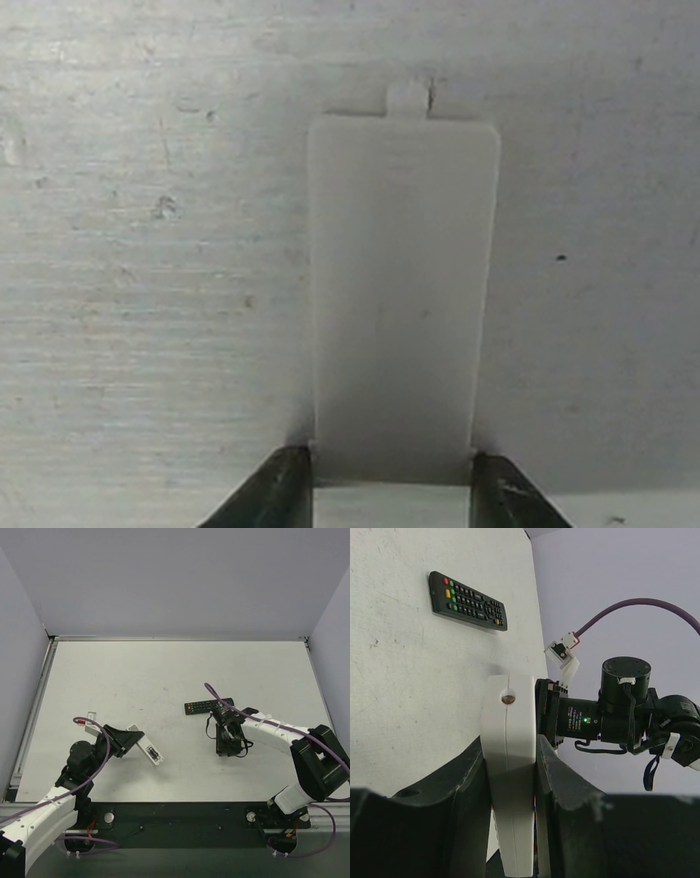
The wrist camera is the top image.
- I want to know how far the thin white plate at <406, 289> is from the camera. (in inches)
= 5.0
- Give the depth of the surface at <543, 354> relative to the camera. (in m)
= 0.132
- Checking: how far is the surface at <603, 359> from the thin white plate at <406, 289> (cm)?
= 3.1
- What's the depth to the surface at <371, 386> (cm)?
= 13.7
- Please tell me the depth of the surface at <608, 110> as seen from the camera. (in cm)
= 11.2
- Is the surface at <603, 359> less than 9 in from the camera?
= yep
